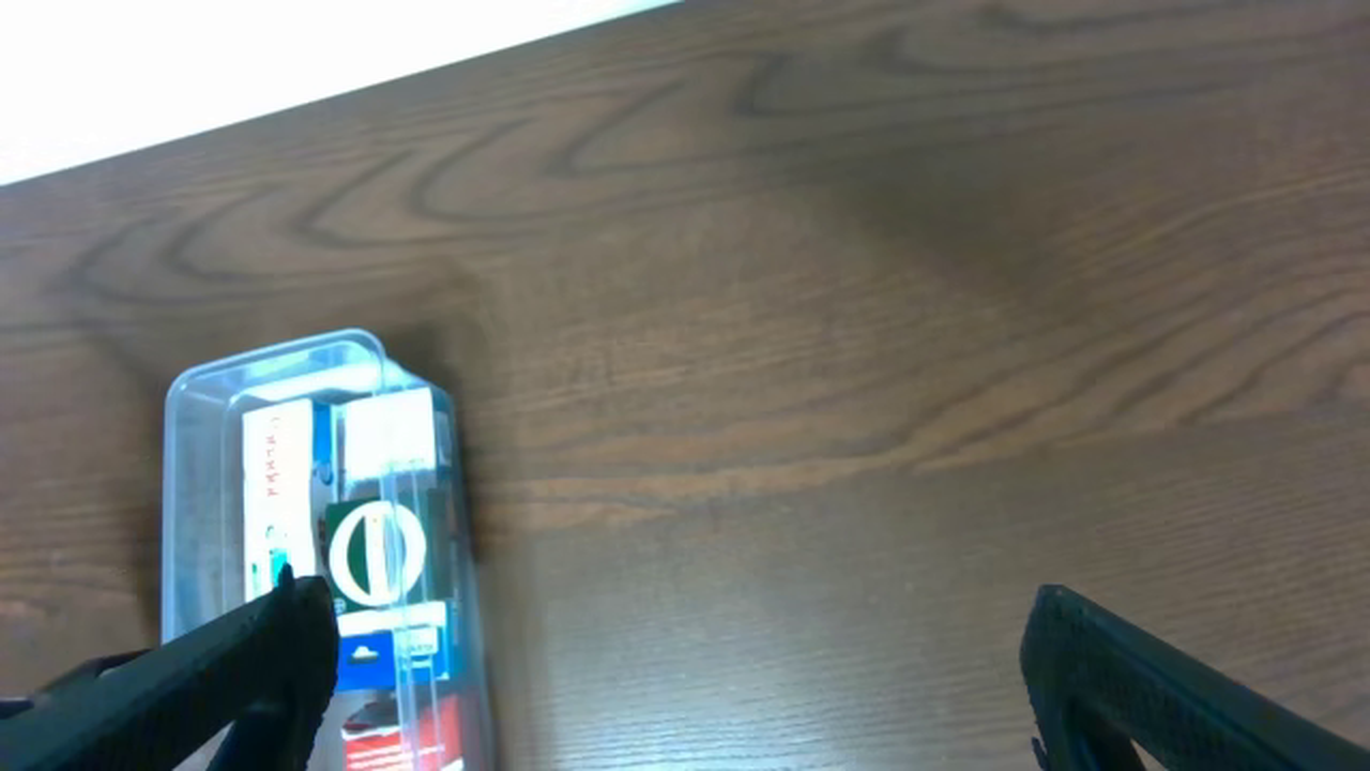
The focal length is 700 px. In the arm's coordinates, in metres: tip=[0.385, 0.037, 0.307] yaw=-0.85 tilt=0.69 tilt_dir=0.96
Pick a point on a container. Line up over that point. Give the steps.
Container: at (311, 472)
Going straight down, the gripper lands at: (786, 574)
Gap right in the image ≈ -0.264 m
Gap up in the image ≈ 0.055 m
Image right, in the arm's axes = (cos(yaw), sin(yaw)) = (cos(-0.85), sin(-0.85)) = (0.660, -0.751)
Image up, in the arm's axes = (-sin(yaw), cos(yaw)) = (0.751, 0.660)
Move = gap right · image right + gap up · image up = -0.264 · (0.660, -0.751) + 0.055 · (0.751, 0.660) = (-0.133, 0.235) m
Goal = tip + move = (0.385, 0.037) + (-0.133, 0.235) = (0.252, 0.272) m
Length of the move = √((-0.133)² + 0.235²) = 0.270 m
Lined up already (within 0.02 m)? 0.270 ≥ 0.02, so no
